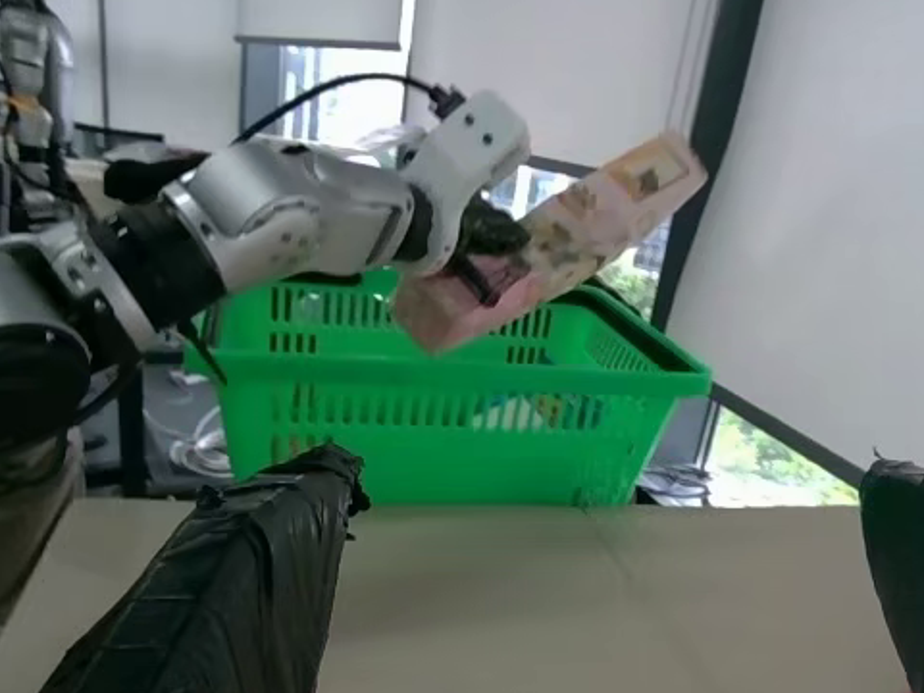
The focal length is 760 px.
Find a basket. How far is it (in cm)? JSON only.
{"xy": [541, 414], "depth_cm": 60.7}
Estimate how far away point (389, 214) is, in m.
0.393
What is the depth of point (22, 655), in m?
0.360
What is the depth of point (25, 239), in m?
0.333
